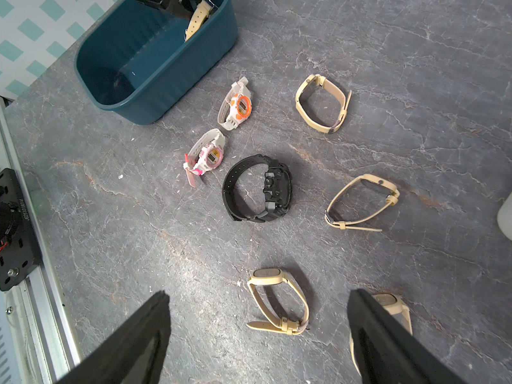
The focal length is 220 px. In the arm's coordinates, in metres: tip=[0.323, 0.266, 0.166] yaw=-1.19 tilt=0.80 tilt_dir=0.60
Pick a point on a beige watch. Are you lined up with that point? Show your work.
Beige watch: pixel (278, 306)
Going straight down, the gripper lands at: (286, 281)
Error right in the image ~ -0.011 m
Error up in the image ~ -0.026 m
Image right, in the arm's axes = (cos(yaw), sin(yaw)) = (cos(-1.19), sin(-1.19)) = (0.372, -0.928)
Image up, in the arm's axes = (-sin(yaw), cos(yaw)) = (0.928, 0.372)
Move = error right * image right + error up * image up = -0.011 * (0.372, -0.928) + (-0.026) * (0.928, 0.372) = (-0.028, 0.001) m
Goal = tip + move = (0.323, 0.266) + (-0.028, 0.001) = (0.295, 0.267) m
Length of the move = sqrt((-0.028)**2 + 0.001**2) = 0.028 m
Lined up (within 0.02 m)? 0.028 >= 0.02, so no
